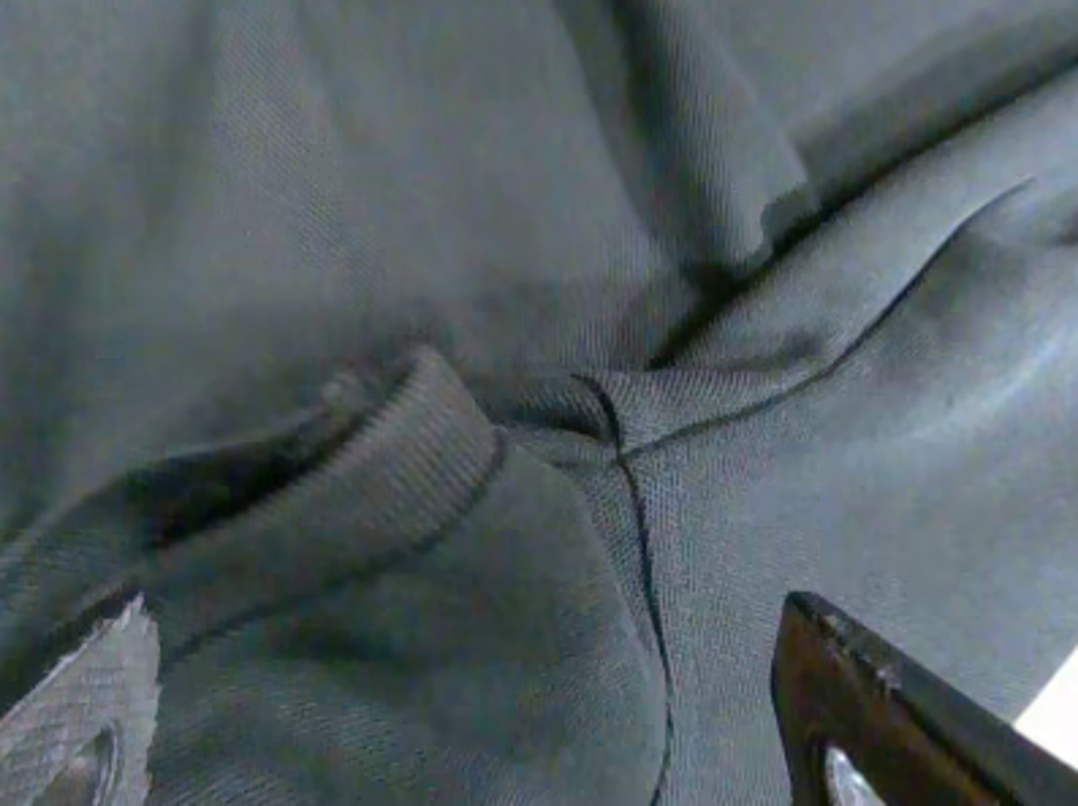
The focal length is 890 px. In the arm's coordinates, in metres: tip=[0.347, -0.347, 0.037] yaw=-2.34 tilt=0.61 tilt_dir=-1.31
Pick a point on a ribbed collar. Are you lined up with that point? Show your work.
Ribbed collar: at (403, 473)
Going straight down, the gripper lands at: (378, 561)
Gap right in the image ≈ 0.002 m
Gap up in the image ≈ 0.013 m
Image right, in the arm's axes = (cos(yaw), sin(yaw)) = (cos(-2.34), sin(-2.34)) = (-0.696, -0.718)
Image up, in the arm's axes = (-sin(yaw), cos(yaw)) = (0.718, -0.696)
Move = gap right * image right + gap up * image up = 0.002 * (-0.696, -0.718) + 0.013 * (0.718, -0.696) = (0.008, -0.010) m
New position = tip + move = (0.347, -0.347) + (0.008, -0.010) = (0.355, -0.357) m
Length of the move = sqrt(0.008^2 + (-0.010)^2) = 0.013 m
Lined up (within 0.02 m)? 0.013 < 0.02, so yes
